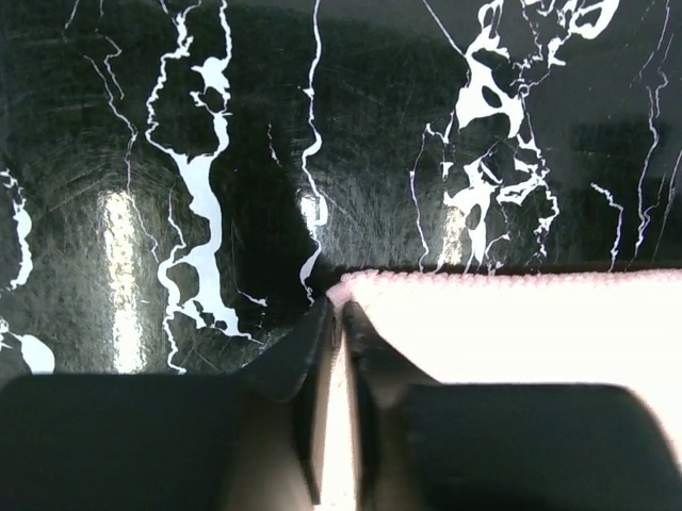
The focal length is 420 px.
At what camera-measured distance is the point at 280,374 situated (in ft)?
0.265

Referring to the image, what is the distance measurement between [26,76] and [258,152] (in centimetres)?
6.5

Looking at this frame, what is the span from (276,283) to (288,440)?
0.267 feet

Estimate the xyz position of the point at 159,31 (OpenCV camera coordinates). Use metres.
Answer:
(-0.052, -0.065, 0.116)

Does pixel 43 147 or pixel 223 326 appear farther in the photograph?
pixel 223 326

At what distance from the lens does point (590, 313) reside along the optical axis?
0.569 ft

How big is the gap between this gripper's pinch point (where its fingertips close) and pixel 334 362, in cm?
1.8

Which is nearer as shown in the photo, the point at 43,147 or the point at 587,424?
the point at 587,424

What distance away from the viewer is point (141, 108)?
0.395 feet

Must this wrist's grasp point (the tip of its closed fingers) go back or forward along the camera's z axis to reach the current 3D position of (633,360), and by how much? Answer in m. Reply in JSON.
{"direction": "forward", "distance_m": 0.037}

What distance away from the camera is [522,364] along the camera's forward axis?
173 millimetres

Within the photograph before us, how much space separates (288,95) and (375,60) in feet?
0.100

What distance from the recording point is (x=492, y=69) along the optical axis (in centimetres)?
14.3

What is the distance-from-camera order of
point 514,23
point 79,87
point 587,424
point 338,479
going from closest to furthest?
1. point 587,424
2. point 79,87
3. point 514,23
4. point 338,479

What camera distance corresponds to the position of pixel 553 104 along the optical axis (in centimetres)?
15.2

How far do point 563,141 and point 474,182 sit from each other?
0.040 meters

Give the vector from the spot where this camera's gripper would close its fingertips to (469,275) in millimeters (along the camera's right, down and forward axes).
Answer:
(52, -13, 14)

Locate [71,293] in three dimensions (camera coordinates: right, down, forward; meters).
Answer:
(-0.085, 0.011, 0.130)

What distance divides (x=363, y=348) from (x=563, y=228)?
0.116 meters

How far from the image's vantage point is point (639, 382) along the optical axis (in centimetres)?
19.3

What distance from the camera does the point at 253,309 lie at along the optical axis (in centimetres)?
14.6

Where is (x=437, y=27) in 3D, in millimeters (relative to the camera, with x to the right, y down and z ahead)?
(31, -76, 135)

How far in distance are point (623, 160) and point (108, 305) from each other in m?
0.201

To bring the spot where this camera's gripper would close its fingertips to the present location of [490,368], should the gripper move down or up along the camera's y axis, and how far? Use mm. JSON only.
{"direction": "down", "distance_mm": 26}

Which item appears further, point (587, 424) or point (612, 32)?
point (612, 32)

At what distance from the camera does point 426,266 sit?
158mm

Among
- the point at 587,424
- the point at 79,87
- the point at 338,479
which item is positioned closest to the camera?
the point at 587,424
